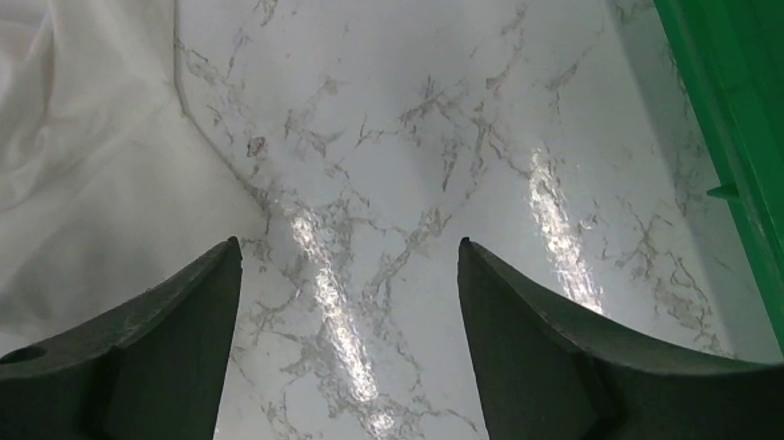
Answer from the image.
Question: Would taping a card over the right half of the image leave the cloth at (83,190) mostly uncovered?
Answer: Yes.

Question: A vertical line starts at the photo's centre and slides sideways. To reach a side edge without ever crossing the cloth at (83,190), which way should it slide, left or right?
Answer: Right.

